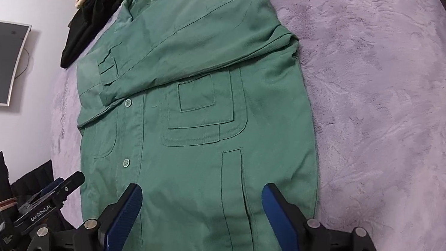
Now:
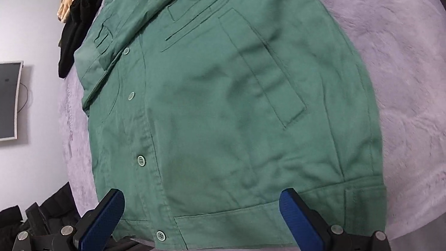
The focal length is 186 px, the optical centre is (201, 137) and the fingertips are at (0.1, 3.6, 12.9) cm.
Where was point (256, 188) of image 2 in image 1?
out of view
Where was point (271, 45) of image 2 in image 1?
[254, 216]
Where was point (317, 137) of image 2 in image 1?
out of view
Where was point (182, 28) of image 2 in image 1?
[187, 128]
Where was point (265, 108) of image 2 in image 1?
out of view
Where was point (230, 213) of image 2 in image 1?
out of view
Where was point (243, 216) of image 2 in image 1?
out of view
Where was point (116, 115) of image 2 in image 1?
[109, 166]
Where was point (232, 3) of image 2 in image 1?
[242, 141]
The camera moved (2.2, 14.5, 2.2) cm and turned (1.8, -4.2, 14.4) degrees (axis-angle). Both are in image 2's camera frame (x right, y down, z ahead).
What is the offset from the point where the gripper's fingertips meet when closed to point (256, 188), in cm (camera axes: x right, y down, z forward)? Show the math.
In image 1: out of view, so can't triangulate
Depth ≈ 14.6 cm
Right of the camera ≈ 4.6 cm
Down from the camera ≈ 4.3 cm
Offset = (right, down, depth) - fingertips = (4.6, 4.3, 14.6) - (0.1, 3.6, 12.9) = (4.5, 0.7, 1.7) cm
Between the fingers? maybe
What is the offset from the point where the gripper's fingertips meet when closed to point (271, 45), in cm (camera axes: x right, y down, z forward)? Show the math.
In image 1: (254, 216)
Lens distortion: too large to triangulate
Depth ≈ 13.7 cm
Right of the camera ≈ 6.0 cm
Down from the camera ≈ -7.9 cm
Offset = (right, down, depth) - fingertips = (6.0, -7.9, 13.7) - (0.1, 3.6, 12.9) = (5.9, -11.5, 0.8) cm
Between the fingers? no
